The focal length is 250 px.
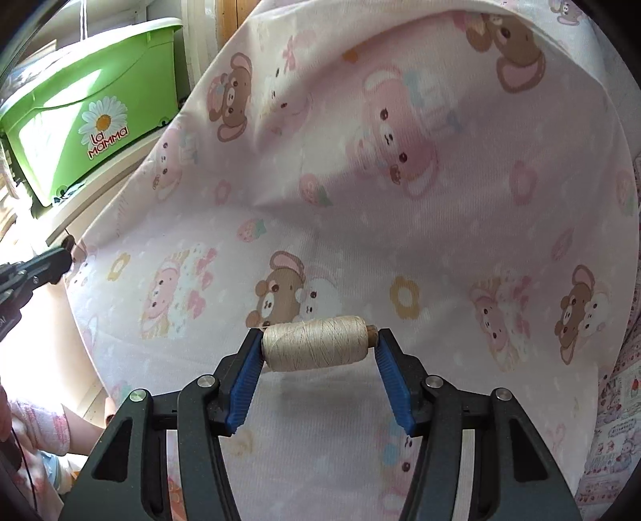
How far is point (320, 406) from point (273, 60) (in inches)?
9.64

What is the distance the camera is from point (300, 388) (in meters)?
0.132

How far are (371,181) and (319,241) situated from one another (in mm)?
70

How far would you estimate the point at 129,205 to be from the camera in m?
0.200

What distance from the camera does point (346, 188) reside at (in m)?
0.169

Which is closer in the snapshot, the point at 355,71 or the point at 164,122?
the point at 355,71

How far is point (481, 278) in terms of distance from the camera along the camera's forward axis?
16.1cm

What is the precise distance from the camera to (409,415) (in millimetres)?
63

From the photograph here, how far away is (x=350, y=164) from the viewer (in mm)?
153

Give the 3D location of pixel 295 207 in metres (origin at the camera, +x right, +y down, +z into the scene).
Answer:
(-0.021, -0.053, 0.204)

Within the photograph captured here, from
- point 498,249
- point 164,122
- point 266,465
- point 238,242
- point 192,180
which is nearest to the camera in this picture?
point 266,465

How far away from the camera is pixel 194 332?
0.497ft

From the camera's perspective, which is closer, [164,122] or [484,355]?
[484,355]

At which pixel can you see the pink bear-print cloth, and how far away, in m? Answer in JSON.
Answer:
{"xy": [401, 200], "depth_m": 0.159}

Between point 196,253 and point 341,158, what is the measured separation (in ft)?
0.473

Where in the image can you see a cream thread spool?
(317, 347)

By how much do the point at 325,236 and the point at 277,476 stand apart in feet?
0.591

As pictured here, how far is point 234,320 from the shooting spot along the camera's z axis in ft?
0.524

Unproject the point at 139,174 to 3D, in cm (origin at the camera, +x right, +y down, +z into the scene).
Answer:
(-18.8, -9.9, 19.1)
